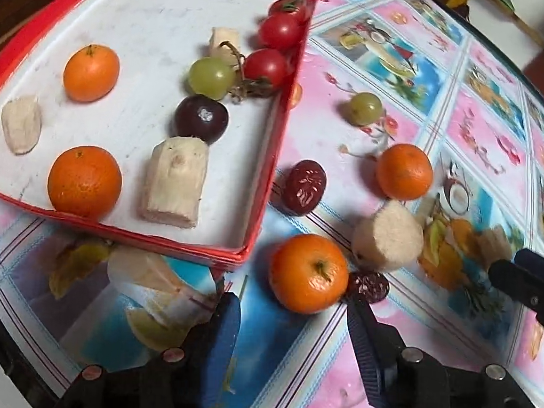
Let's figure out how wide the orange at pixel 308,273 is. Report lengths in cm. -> 3.3
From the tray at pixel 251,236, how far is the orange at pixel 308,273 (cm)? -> 2.7
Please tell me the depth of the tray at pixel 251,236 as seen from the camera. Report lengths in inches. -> 4.3
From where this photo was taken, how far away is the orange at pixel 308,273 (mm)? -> 112
